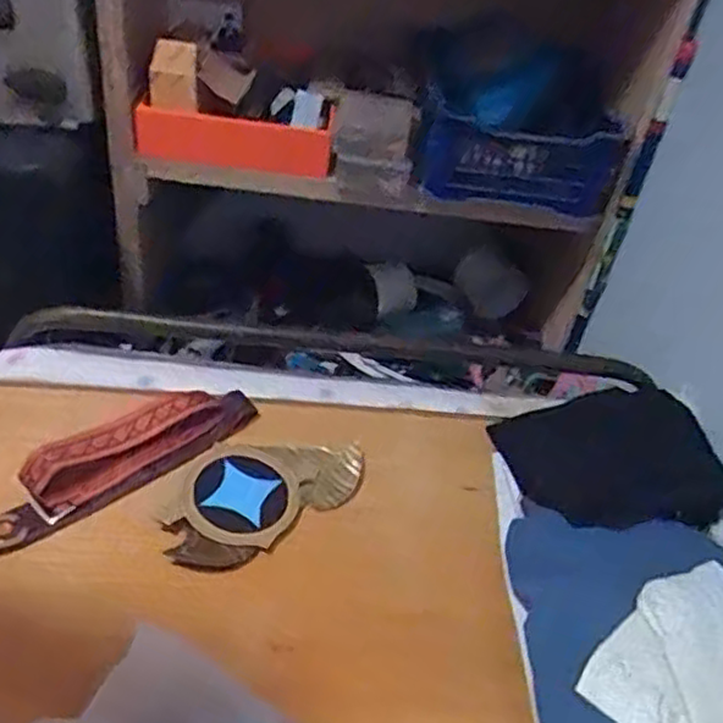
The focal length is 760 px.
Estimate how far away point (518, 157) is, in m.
1.065
